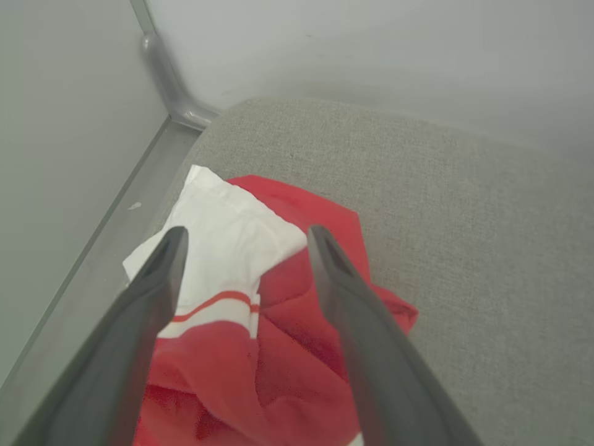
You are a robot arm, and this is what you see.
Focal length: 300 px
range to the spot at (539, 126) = 41.6 cm
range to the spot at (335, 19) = 38.6 cm
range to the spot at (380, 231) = 25.5 cm
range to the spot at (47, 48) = 30.6 cm
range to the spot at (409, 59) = 40.1 cm
